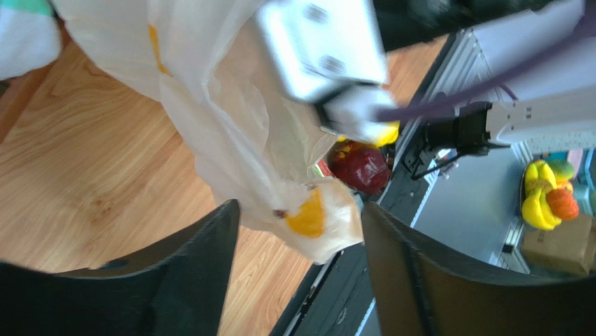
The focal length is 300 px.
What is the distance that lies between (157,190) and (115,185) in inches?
1.61

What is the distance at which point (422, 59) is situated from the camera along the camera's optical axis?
1.993 ft

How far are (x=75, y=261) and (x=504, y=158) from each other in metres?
0.945

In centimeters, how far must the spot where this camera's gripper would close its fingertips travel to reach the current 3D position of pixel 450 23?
13.6

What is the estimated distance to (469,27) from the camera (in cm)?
17.7

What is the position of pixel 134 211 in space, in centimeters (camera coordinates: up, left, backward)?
(-4.4, 18.1, -32.2)

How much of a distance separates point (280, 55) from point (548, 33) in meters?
0.802

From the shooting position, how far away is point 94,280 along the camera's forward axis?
1.83 inches

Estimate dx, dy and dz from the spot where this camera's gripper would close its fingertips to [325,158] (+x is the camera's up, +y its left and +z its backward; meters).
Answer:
(0.037, -0.036, -0.311)

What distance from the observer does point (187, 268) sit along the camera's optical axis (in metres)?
0.084

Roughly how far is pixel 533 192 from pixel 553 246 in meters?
2.569

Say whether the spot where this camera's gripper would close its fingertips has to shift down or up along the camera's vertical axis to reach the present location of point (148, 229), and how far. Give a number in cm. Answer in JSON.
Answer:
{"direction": "down", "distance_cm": 4.7}

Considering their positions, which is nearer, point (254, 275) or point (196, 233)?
point (196, 233)

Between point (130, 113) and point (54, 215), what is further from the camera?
point (130, 113)

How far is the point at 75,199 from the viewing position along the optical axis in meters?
0.292

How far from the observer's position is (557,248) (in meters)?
2.675

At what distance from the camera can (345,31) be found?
0.115 metres

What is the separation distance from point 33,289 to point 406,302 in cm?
8.6

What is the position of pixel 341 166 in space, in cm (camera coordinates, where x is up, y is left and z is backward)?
(0.5, -5.4, -43.1)

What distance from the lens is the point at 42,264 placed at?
0.279 meters

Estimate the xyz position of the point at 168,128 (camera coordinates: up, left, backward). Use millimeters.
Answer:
(48, 152, -339)

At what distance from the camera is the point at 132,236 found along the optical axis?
0.321m

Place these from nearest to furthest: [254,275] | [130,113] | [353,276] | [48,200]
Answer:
[48,200] < [130,113] < [254,275] < [353,276]

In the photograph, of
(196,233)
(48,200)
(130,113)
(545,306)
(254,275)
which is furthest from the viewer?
(254,275)

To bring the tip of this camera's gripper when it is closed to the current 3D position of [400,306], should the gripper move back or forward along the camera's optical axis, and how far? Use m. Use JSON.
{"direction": "back", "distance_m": 0.055}

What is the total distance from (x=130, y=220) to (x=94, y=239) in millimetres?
36

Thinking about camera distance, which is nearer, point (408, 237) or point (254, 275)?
point (408, 237)
